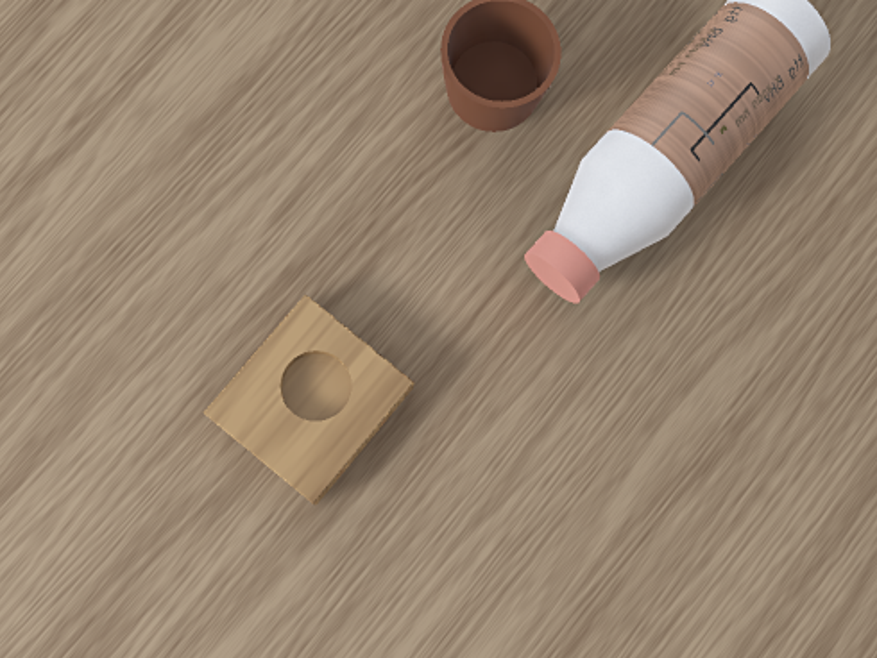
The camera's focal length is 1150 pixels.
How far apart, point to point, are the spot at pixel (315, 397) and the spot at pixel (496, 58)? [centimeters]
approximately 17 centimetres
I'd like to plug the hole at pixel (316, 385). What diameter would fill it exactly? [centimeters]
approximately 3 centimetres
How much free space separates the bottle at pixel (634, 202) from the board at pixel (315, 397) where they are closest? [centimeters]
approximately 7 centimetres
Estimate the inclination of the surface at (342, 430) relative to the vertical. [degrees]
approximately 90 deg
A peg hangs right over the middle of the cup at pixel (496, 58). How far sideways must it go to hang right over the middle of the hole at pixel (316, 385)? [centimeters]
approximately 16 centimetres
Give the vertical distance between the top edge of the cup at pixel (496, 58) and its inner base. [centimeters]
approximately 3 centimetres
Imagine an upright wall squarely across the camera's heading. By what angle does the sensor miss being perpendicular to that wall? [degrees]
approximately 11 deg
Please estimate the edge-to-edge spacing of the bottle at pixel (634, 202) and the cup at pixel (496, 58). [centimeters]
approximately 3 centimetres
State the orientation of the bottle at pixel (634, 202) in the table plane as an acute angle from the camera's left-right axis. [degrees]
approximately 48 deg
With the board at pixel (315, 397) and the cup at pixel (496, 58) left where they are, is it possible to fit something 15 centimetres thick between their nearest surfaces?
no
